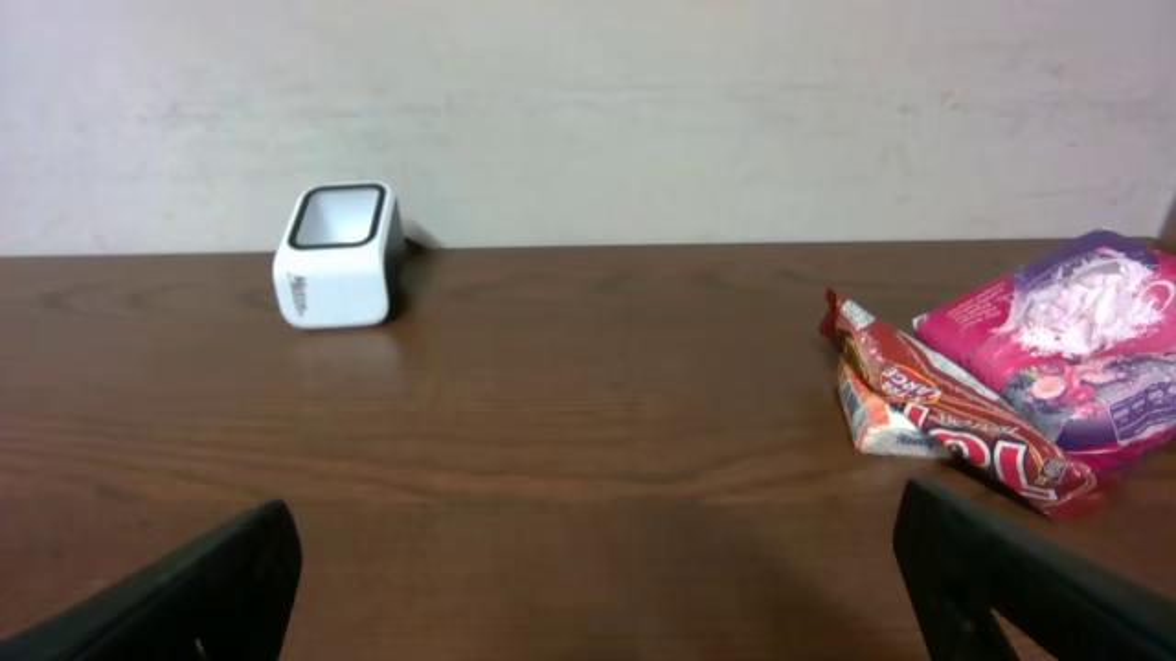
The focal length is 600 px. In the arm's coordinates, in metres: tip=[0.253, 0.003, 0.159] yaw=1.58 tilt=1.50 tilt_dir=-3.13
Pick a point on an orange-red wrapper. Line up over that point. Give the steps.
Orange-red wrapper: pixel (947, 423)
Where the gripper would land: below the image
Error right in the image ≈ 0.190 m
Error up in the image ≈ 0.192 m
Image right, in the arm's axes = (cos(yaw), sin(yaw)) = (cos(1.58), sin(1.58)) = (-0.009, 1.000)
Image up, in the arm's axes = (-sin(yaw), cos(yaw)) = (-1.000, -0.009)
Move = error right * image right + error up * image up = 0.190 * (-0.009, 1.000) + 0.192 * (-1.000, -0.009) = (-0.194, 0.188) m
Goal = tip + move = (0.253, 0.003) + (-0.194, 0.188) = (0.059, 0.191) m
Length of the move = sqrt((-0.194)^2 + 0.188^2) = 0.270 m
Lined up already (within 0.02 m)? 0.270 >= 0.02, so no
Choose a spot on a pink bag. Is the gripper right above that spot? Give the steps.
Pink bag: pixel (1077, 340)
Where the gripper would land: below the image
Error right in the image ≈ 0.268 m
Error up in the image ≈ 0.221 m
Image right, in the arm's axes = (cos(yaw), sin(yaw)) = (cos(1.58), sin(1.58)) = (-0.009, 1.000)
Image up, in the arm's axes = (-sin(yaw), cos(yaw)) = (-1.000, -0.009)
Move = error right * image right + error up * image up = 0.268 * (-0.009, 1.000) + 0.221 * (-1.000, -0.009) = (-0.223, 0.266) m
Goal = tip + move = (0.253, 0.003) + (-0.223, 0.266) = (0.030, 0.269) m
Length of the move = sqrt((-0.223)^2 + 0.266^2) = 0.347 m
Lined up (within 0.02 m)? 0.347 >= 0.02, so no
